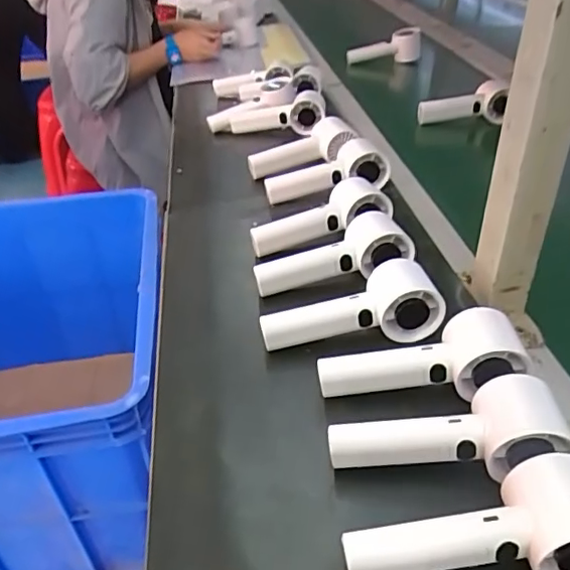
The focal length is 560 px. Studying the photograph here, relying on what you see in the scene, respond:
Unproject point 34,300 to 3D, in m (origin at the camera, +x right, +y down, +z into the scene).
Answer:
(-0.448, 0.029, 1.002)

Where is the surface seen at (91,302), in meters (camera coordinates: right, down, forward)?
(-0.346, 0.032, 1.001)

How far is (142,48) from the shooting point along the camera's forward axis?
5.118 feet

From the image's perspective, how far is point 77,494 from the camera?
24.05 inches

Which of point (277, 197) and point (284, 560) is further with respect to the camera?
point (277, 197)

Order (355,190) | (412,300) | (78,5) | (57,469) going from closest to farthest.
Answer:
(412,300) < (57,469) < (355,190) < (78,5)

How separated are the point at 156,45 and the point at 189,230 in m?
0.99

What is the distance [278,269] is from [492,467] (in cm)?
28.7

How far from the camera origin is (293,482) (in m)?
0.40

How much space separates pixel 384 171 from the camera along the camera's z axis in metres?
0.74

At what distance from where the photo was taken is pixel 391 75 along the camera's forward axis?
4.521 ft

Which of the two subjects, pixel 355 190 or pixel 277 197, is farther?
pixel 277 197

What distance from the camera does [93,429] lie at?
1.772 feet

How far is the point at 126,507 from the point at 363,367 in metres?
0.37

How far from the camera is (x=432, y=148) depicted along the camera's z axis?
1.10m

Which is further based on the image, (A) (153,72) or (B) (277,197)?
(A) (153,72)

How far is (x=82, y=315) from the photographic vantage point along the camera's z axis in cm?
102.5

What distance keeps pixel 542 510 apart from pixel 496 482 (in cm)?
5.8

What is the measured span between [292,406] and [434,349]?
0.397 ft

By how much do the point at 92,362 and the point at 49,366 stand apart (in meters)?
0.09

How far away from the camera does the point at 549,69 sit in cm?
40.0

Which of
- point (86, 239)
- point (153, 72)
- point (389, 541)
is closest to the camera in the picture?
point (389, 541)

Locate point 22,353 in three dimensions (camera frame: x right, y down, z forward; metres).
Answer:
(-0.510, 0.135, 1.082)
